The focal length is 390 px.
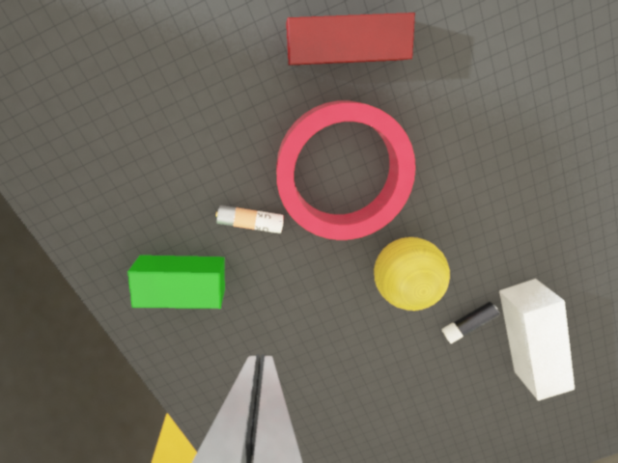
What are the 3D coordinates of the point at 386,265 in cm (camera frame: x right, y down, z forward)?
(5.8, 2.5, 29.6)

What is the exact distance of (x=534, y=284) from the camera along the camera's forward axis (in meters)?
0.353

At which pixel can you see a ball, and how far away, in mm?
(411, 273), 285 mm

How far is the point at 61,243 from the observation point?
30.8 cm

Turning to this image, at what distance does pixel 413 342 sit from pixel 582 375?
0.609 feet

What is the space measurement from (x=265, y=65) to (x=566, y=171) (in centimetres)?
25.1

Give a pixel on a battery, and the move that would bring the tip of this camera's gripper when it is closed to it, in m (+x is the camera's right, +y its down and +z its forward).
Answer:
[249,219], offset (-0.027, -0.060, 0.150)

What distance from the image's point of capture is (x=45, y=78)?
0.264 m

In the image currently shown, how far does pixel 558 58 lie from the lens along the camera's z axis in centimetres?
29.0

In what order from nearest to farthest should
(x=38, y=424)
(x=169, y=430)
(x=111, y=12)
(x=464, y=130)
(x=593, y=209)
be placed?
(x=111, y=12) < (x=464, y=130) < (x=593, y=209) < (x=38, y=424) < (x=169, y=430)

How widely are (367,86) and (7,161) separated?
0.876 feet

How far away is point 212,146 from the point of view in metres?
0.291

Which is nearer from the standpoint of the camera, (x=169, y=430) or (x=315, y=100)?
(x=315, y=100)

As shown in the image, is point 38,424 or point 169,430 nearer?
point 38,424

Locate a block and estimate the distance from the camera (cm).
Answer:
(177, 282), 29.5 cm

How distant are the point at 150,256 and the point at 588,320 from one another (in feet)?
1.322

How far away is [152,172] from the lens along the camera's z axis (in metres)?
0.294

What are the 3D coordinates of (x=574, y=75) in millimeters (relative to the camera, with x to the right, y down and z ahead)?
(194, -115, 295)

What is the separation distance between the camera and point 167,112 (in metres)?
0.279

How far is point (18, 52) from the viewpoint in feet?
0.843
